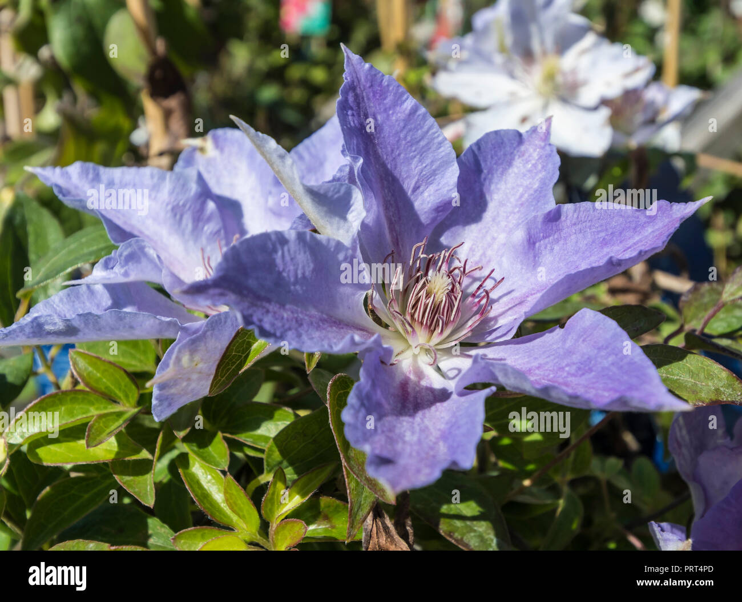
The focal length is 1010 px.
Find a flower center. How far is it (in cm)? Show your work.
Pixel: (432, 300)
Endpoints: (380, 318), (501, 280)
Size in pixels = sqrt((501 - 380)**2 + (318 - 280)**2) = 127 px
Real size ~ 3.8 cm
Distance = focal length * real size / size in pixels = 1010 * 3.8 / 127 = 30.2 cm
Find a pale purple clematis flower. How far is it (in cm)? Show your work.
Pixel: (446, 283)
Endpoints: (238, 242), (687, 405)
Size in pixels = sqrt((687 - 238)**2 + (405 - 242)**2) = 478 px
Real size ~ 13.5 cm
Distance = focal length * real size / size in pixels = 1010 * 13.5 / 478 = 28.5 cm
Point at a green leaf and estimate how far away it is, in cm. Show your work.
Pixel: (353, 454)
Endpoints: (333, 378), (367, 513)
Size in pixels = sqrt((367 - 333)**2 + (513 - 378)**2) = 139 px
Real size ~ 3.7 cm
Distance = focal length * real size / size in pixels = 1010 * 3.7 / 139 = 26.9 cm
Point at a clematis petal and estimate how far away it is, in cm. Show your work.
Pixel: (575, 366)
Endpoints: (444, 364), (690, 406)
Size in pixels = sqrt((690 - 444)**2 + (406 - 364)**2) = 250 px
Real size ~ 6.4 cm
Distance = focal length * real size / size in pixels = 1010 * 6.4 / 250 = 25.9 cm
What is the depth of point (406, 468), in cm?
24.3
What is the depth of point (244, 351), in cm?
27.8
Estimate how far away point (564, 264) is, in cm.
29.1
